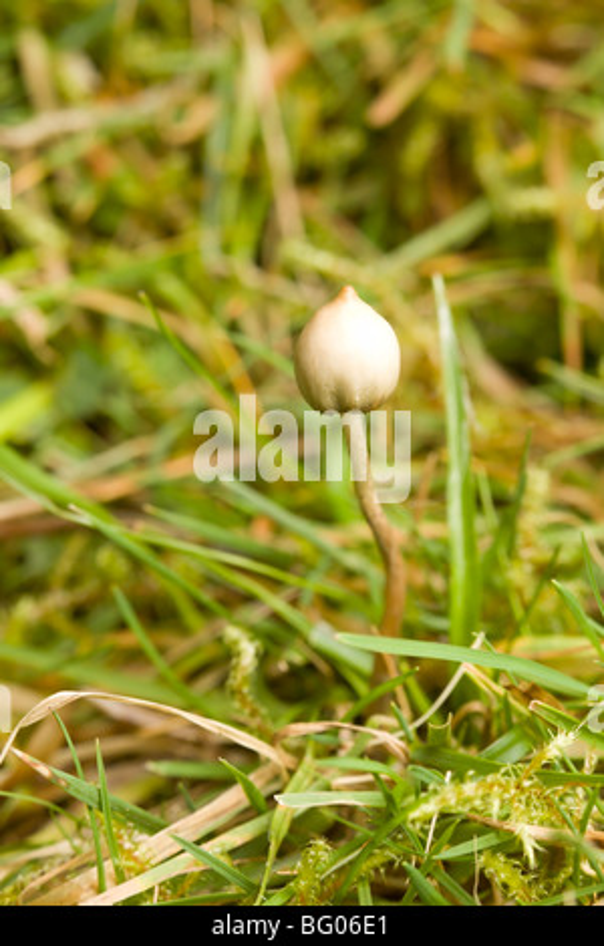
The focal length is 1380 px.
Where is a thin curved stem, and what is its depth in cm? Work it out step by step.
Pixel: (379, 534)
Endpoints: (355, 411), (405, 707)
Size in pixels = sqrt((405 - 355)^2 + (707 - 411)^2) = 300 px
Real size: about 3.2 cm
Depth = focal length * real size / size in pixels = 1380 * 3.2 / 300 = 14.7 cm
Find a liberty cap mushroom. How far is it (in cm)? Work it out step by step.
Pixel: (359, 387)
Endpoints: (339, 294), (407, 713)
Size in pixels = sqrt((407 - 339)^2 + (713 - 294)^2) = 424 px
Real size: about 4.0 cm
Depth = focal length * real size / size in pixels = 1380 * 4.0 / 424 = 13.0 cm
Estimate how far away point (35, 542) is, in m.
0.202
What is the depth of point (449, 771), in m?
0.142
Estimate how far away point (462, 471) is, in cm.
16.1
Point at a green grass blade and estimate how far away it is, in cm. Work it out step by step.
Pixel: (458, 486)
Endpoints: (437, 276), (466, 643)
Size in pixels = sqrt((466 - 437)^2 + (643 - 276)^2) = 368 px
Real size: about 4.2 cm
Depth = focal length * real size / size in pixels = 1380 * 4.2 / 368 = 15.8 cm
